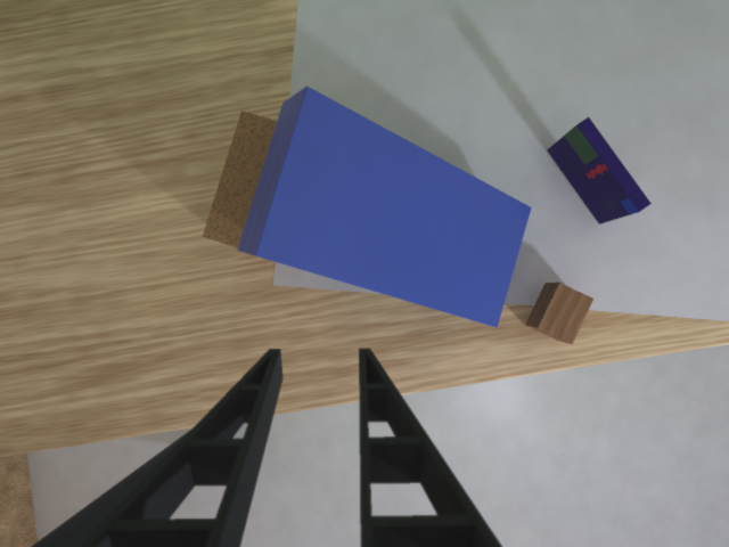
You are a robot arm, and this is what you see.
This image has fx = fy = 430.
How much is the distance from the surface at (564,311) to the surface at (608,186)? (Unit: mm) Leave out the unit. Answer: 106
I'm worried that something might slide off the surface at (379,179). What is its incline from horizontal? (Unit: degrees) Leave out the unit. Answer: 33
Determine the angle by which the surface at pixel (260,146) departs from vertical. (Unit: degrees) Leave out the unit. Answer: 90
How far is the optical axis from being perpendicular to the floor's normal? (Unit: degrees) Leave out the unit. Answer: 87
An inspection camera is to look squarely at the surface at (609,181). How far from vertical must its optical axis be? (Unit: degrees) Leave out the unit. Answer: 89
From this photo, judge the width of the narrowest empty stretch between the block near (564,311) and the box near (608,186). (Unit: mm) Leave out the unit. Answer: 69
